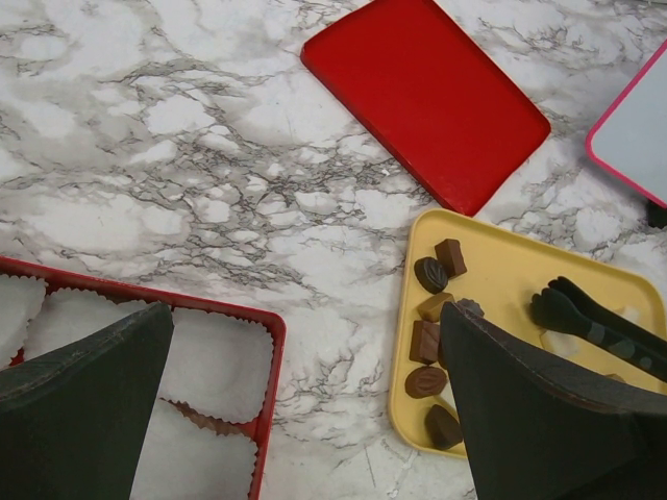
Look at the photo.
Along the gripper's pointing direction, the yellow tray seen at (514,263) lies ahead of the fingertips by 20.6 cm.
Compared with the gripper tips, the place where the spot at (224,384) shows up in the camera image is lower.
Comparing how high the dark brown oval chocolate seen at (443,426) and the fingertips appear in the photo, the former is lower.
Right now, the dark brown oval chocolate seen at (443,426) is 26.0 cm from the gripper tips.
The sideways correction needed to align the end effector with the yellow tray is 20.0 cm to the right.
